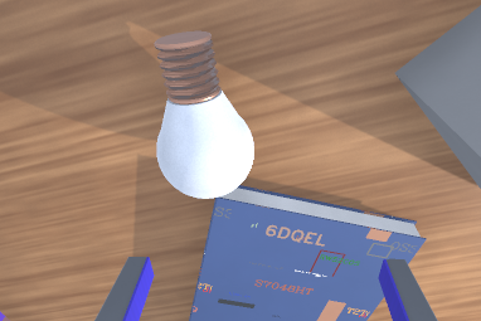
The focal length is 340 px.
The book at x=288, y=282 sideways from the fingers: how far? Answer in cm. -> Best guess: 1.9cm right.
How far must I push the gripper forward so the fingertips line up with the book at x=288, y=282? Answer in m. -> 0.070m from the fingertips.
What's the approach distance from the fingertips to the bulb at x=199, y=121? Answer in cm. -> 4.6cm in the pointing direction.
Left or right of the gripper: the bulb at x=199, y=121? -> Going by the photo, left.
